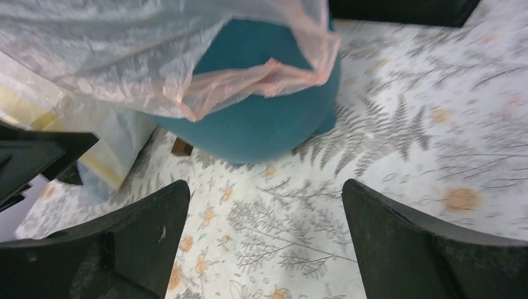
end effector to the wooden block axial: 17.9 cm
end effector lateral offset to the wooden block: Left: 12.5 cm
